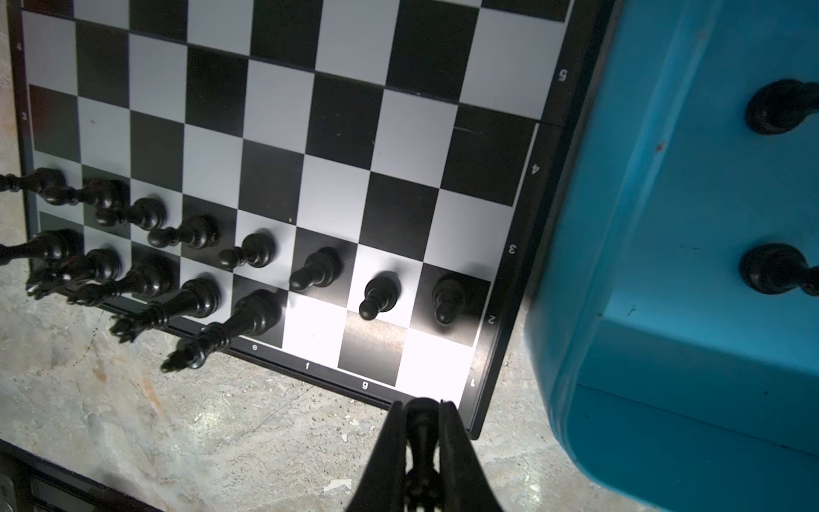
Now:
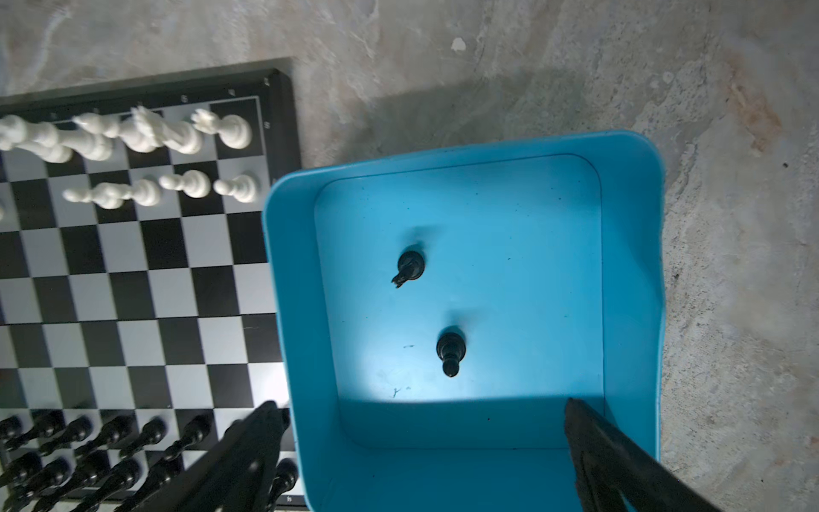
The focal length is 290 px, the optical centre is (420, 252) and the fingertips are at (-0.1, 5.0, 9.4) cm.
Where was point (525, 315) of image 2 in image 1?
out of view
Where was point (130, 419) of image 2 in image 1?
[226, 222]
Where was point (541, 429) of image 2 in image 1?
out of view
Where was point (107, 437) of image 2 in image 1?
[192, 234]
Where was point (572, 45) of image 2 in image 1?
out of view
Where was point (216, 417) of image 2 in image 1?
[357, 257]
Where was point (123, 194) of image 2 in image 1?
out of view
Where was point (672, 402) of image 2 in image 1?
out of view
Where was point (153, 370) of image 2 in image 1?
[282, 156]
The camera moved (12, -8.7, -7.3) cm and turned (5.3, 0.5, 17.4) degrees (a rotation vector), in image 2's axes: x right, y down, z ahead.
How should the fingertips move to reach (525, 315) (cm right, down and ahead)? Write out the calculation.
In image 1: out of view, so can't triangulate
Estimated depth ~ 19.0 cm
Right of the camera ~ 6.9 cm
Down from the camera ~ 3.9 cm
From the fingertips = (right, down, depth) - fingertips = (6.9, 3.9, 19.0) - (-0.1, 5.0, 9.4) = (7.0, -1.1, 9.6) cm
Between the fingers? no
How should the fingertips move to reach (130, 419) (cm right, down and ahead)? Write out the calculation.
In image 1: (226, 222)
Lens distortion: small, but non-square pixels can throw off triangulation
Estimated depth ~ 21.4 cm
Right of the camera ~ -21.6 cm
Down from the camera ~ 11.6 cm
From the fingertips = (right, down, depth) - fingertips = (-21.6, 11.6, 21.4) - (-0.1, 5.0, 9.4) = (-21.5, 6.6, 12.0) cm
Between the fingers? no
